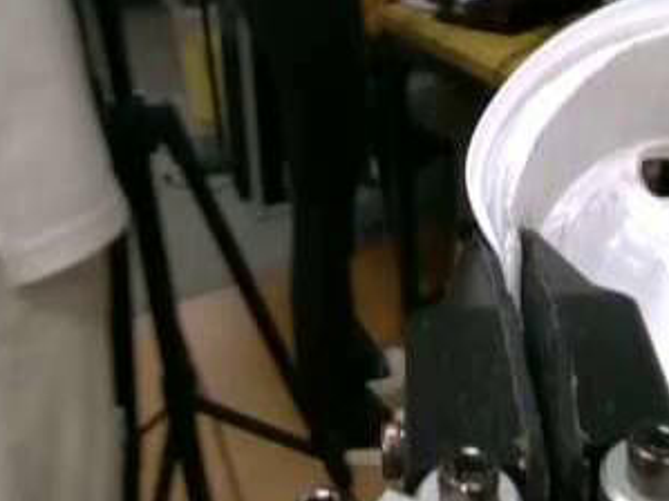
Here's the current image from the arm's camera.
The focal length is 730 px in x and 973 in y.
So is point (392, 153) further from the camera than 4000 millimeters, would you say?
No.
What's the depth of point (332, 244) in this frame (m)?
1.606 meters.
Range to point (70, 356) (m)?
0.731 meters.
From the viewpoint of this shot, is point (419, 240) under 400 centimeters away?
Yes.
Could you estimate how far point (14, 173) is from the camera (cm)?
67.1 centimeters.
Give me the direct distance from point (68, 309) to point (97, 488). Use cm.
15.2 centimeters.
